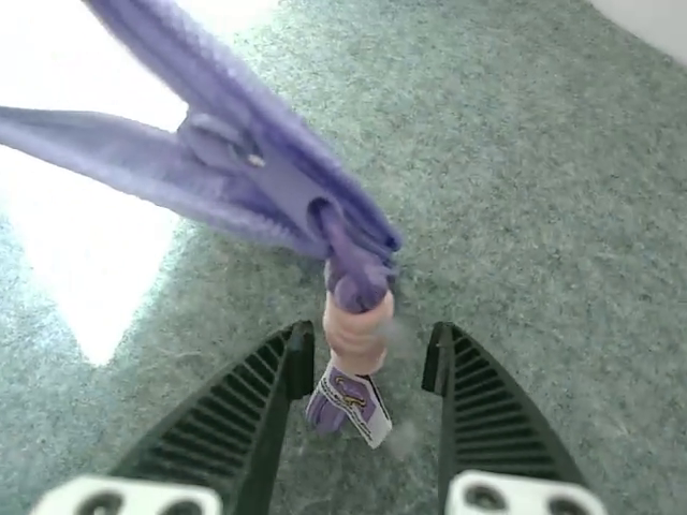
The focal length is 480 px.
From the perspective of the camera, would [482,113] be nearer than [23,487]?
No

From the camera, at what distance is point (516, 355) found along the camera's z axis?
9.57 inches

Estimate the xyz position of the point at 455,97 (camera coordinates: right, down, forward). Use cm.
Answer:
(7.0, -11.2, 33.6)

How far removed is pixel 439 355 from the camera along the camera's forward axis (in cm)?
12.4

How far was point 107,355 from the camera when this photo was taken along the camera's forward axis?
0.233 m

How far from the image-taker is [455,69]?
0.350 m

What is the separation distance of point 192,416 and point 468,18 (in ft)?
1.249

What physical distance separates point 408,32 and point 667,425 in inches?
12.04

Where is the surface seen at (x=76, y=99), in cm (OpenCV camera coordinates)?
(-18.1, -10.4, 31.7)

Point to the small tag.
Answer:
(350, 406)

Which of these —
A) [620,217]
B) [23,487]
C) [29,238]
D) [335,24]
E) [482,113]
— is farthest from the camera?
[335,24]

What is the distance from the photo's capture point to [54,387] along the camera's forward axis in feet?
0.736

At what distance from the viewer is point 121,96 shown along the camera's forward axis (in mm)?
320

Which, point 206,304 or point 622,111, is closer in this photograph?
point 206,304

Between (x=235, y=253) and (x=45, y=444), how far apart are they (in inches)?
4.79

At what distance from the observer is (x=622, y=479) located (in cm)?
21.6

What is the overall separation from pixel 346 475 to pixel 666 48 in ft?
1.272

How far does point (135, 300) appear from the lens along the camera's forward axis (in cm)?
24.8
